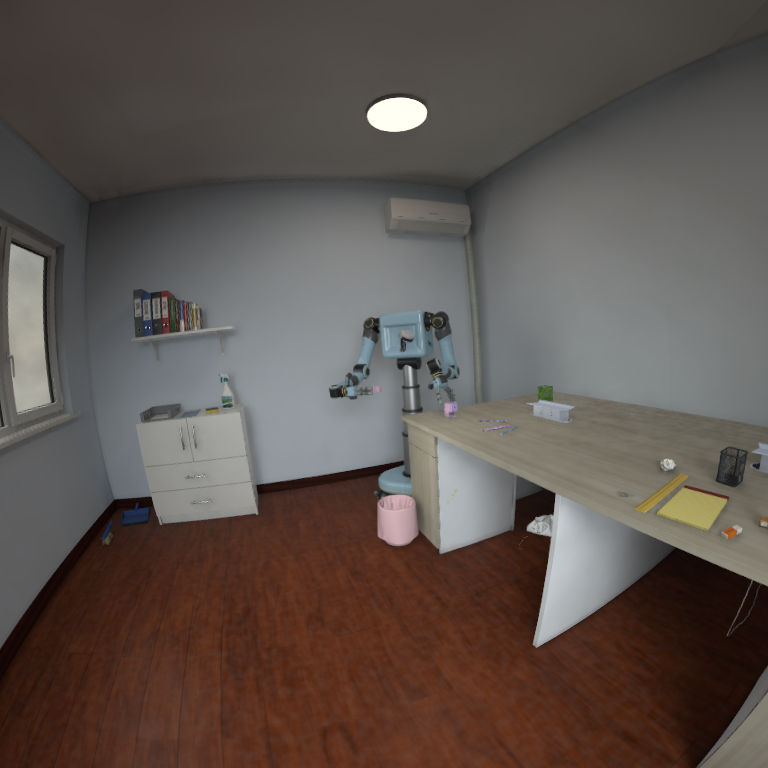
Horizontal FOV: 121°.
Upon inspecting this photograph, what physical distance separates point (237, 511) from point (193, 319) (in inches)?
57.74

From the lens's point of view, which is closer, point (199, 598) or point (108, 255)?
point (199, 598)

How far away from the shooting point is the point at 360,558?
1.916 metres

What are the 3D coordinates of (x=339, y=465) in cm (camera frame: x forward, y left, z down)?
(313.1, 39.1, 71.6)

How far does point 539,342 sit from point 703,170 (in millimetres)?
1790

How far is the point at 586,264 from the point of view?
210.4cm

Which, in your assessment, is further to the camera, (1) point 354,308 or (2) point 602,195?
(1) point 354,308

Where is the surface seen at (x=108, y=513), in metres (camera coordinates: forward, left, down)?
(2.275, 2.276, 1.070)

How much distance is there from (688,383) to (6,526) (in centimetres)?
367.5

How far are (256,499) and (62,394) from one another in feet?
5.737

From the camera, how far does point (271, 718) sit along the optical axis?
0.833m

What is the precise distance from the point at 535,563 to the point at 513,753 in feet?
3.662

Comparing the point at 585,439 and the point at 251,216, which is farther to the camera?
the point at 251,216

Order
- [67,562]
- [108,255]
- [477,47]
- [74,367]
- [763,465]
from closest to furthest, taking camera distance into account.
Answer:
[763,465], [477,47], [67,562], [74,367], [108,255]

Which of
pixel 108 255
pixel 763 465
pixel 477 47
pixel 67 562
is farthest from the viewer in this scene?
pixel 108 255

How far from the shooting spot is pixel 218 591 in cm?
157.1

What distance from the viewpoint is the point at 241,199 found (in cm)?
263.3

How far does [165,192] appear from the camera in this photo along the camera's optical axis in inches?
94.48

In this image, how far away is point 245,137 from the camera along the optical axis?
6.422 feet

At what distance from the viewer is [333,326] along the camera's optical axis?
9.858 ft

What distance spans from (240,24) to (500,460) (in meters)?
2.137

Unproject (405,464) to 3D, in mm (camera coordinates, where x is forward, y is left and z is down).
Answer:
(2483, -149, 558)

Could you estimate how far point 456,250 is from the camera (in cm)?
331.8
